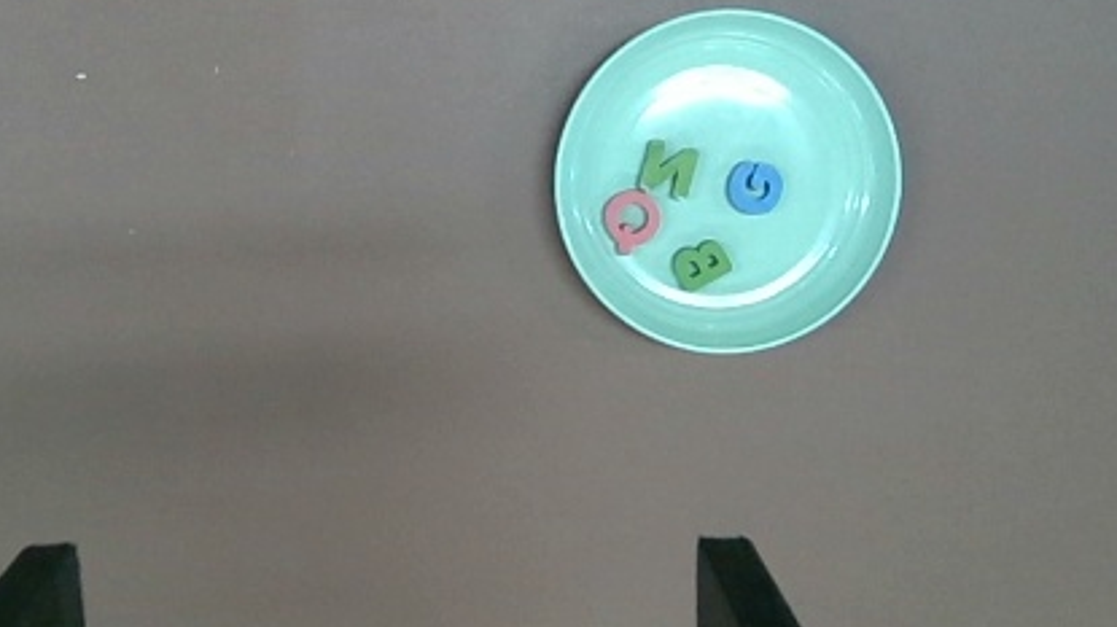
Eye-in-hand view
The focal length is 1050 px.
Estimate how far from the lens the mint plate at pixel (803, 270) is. 616 millimeters
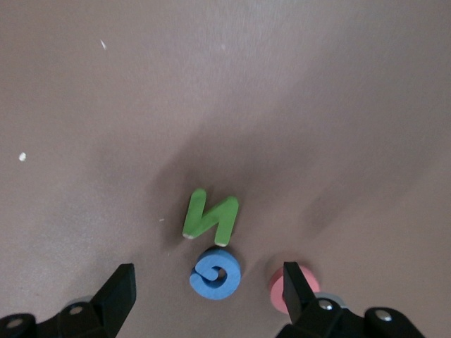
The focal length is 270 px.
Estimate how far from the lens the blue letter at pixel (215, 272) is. 174 millimeters
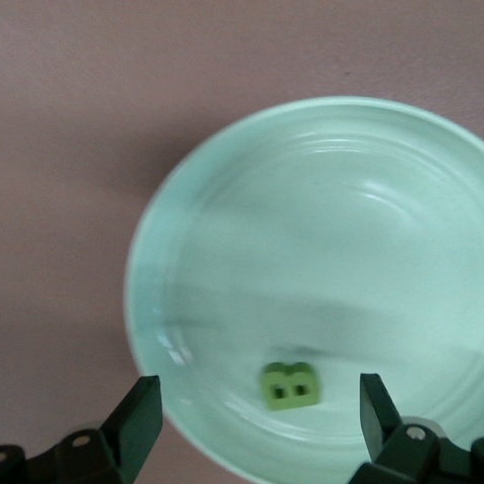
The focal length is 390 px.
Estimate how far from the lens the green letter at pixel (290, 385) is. 205 millimeters
